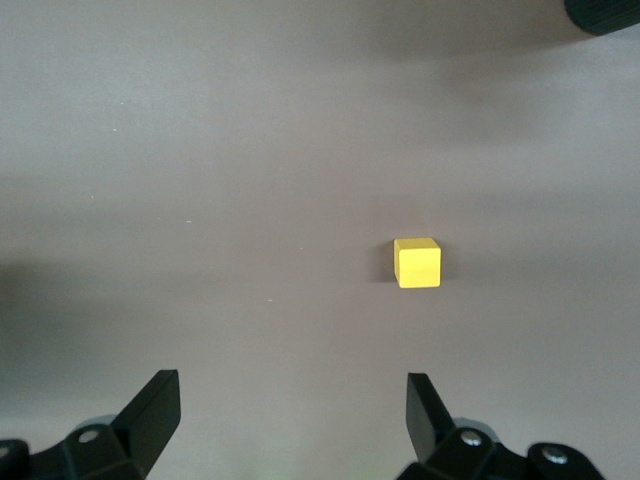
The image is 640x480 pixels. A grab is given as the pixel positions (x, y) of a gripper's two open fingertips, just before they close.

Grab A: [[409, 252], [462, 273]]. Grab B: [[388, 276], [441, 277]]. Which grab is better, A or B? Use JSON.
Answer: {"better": "B", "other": "finger_hits_object"}

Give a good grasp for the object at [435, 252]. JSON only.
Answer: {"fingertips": [[387, 261], [442, 258]]}

